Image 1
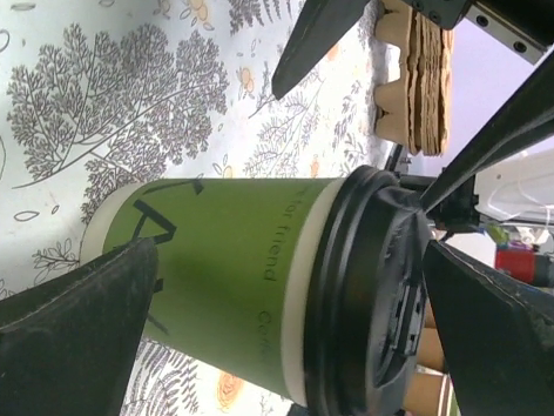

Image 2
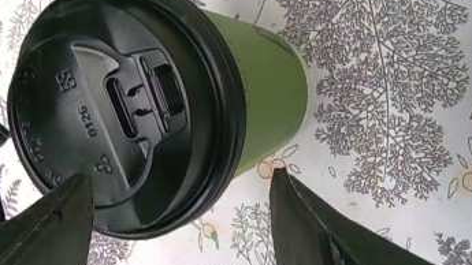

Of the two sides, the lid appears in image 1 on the right.
